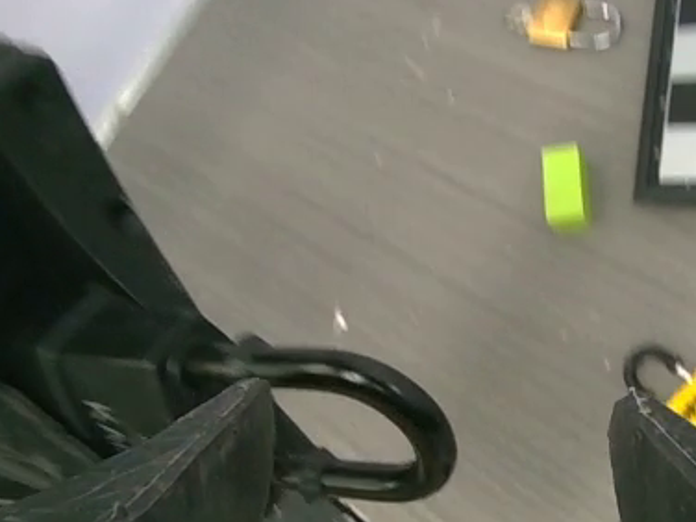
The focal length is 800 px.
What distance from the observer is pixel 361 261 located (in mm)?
595

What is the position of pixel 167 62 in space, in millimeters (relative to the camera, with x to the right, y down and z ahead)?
(-160, -179, 764)

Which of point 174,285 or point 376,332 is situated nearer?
point 174,285

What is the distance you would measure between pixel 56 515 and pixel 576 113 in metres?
0.516

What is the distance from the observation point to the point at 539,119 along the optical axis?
561 millimetres

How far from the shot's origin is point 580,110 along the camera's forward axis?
54.7 cm

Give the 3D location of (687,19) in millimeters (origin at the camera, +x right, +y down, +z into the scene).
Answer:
(224, -160, 510)

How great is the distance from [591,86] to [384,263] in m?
0.193

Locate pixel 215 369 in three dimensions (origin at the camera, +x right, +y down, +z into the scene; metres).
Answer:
(-0.027, 0.023, 0.172)

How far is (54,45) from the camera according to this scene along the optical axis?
77.7 cm

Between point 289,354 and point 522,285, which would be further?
point 522,285

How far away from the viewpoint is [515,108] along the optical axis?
0.573 metres

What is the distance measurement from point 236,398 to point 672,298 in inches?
16.00

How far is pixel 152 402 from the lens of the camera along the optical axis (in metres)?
0.175

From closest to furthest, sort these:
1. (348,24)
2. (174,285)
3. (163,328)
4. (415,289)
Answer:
(163,328)
(174,285)
(415,289)
(348,24)

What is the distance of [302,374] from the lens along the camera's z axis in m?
0.161

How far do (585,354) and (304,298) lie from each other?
21.9cm

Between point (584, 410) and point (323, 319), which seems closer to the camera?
point (584, 410)

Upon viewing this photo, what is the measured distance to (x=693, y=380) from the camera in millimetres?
434

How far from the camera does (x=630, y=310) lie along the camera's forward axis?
19.14 inches

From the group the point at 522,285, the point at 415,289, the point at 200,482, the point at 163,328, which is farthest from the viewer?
the point at 415,289

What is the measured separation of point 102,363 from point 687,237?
407 millimetres

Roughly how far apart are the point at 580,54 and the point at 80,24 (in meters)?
0.469
